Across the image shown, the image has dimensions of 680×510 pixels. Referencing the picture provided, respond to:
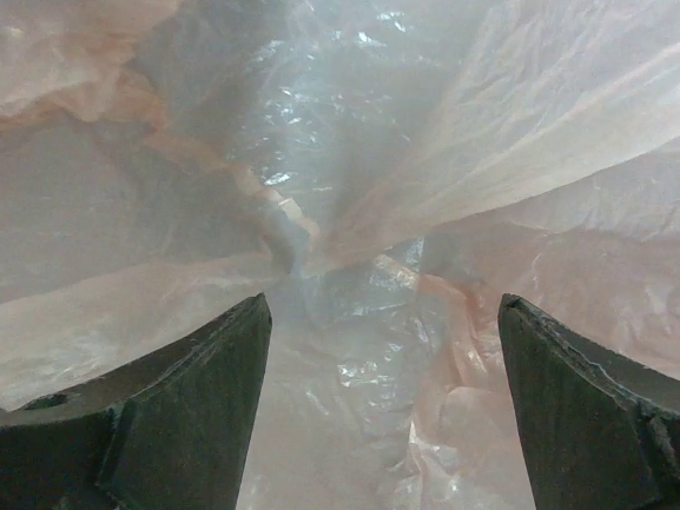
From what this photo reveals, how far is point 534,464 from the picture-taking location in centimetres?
11.3

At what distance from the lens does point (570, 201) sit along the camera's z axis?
14.3 centimetres

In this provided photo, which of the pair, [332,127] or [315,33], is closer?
[315,33]

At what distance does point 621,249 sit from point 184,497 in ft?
0.394

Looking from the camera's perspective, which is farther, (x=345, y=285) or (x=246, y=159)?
(x=345, y=285)

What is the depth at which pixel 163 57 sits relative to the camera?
138 mm

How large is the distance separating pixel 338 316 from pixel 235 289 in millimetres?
57

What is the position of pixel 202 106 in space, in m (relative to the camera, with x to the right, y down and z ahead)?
(-0.041, -0.045, 0.159)

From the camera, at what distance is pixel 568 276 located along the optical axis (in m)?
0.150

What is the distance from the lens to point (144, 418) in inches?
3.04

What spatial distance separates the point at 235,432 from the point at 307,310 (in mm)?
120

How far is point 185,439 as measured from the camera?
0.092 metres

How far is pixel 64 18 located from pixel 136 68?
0.030 meters

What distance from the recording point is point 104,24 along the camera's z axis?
11.4 cm

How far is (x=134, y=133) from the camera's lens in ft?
0.531

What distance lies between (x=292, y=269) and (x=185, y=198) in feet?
0.187

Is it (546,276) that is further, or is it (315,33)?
(546,276)

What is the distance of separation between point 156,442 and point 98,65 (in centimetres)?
8.9

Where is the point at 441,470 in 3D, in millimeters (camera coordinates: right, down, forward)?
(35, 74, 173)

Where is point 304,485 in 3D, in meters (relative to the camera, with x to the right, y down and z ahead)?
(-0.012, 0.084, 0.187)

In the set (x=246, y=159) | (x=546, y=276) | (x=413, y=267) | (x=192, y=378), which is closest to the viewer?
(x=192, y=378)

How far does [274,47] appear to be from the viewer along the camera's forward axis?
0.474 feet

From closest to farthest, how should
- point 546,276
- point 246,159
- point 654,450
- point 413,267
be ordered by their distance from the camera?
1. point 654,450
2. point 546,276
3. point 246,159
4. point 413,267
